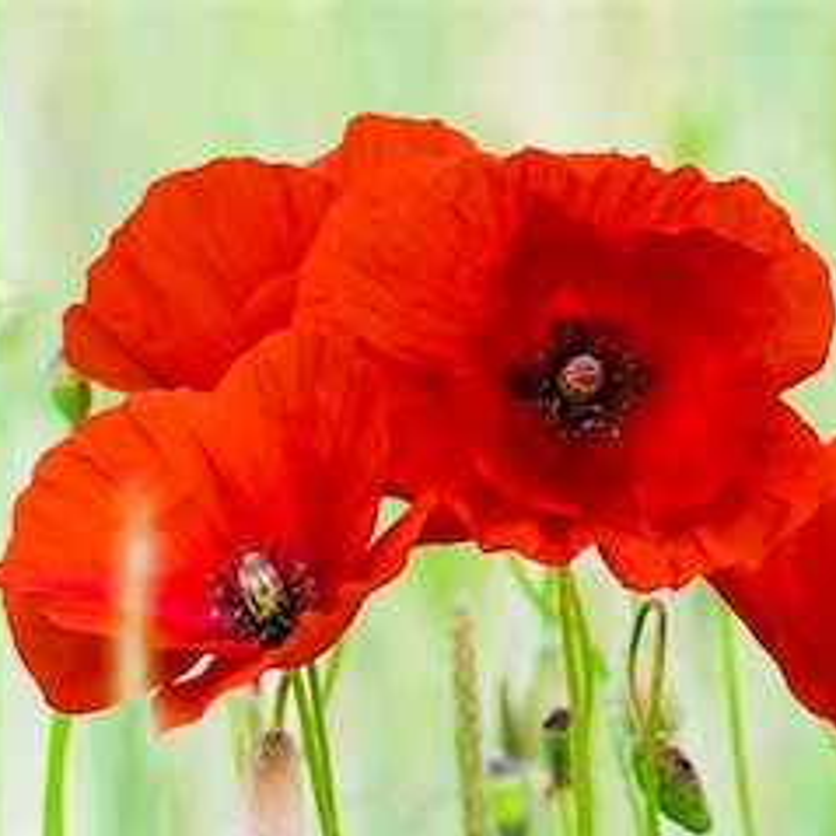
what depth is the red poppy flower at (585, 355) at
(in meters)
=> 0.779 m
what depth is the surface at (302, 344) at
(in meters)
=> 0.751 m
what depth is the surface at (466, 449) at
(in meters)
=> 0.757 m
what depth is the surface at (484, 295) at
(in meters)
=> 0.763 m
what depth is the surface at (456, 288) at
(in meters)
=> 0.758 m
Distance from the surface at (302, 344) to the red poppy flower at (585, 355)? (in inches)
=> 1.9 in
